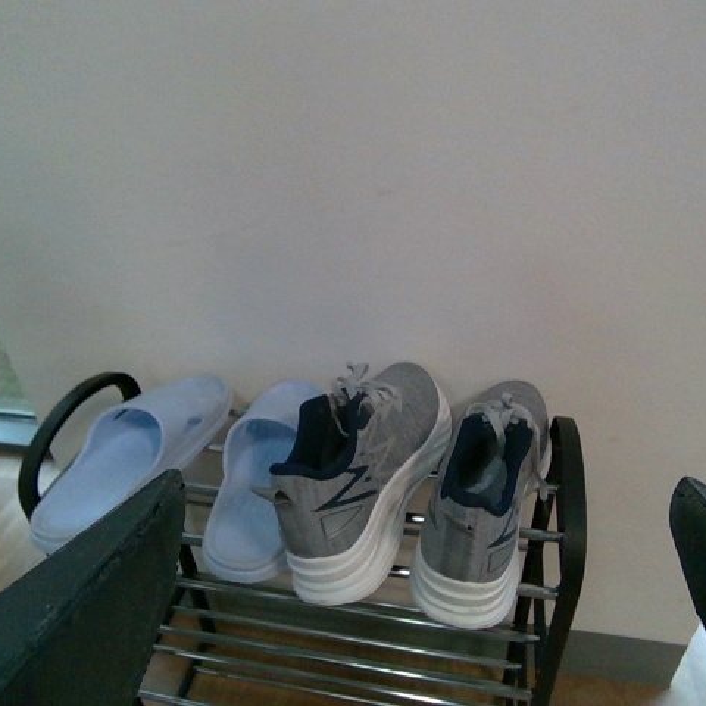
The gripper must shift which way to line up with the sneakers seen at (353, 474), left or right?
Relative to my fingers, the sneakers seen at (353, 474) are on my left.
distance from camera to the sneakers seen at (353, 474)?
The depth of the sneakers seen at (353, 474) is 45.5 cm.
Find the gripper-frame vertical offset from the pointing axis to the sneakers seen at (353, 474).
For the arm to point straight at the sneakers seen at (353, 474), its up/down shift in the gripper's own frame is 23.5 cm down.
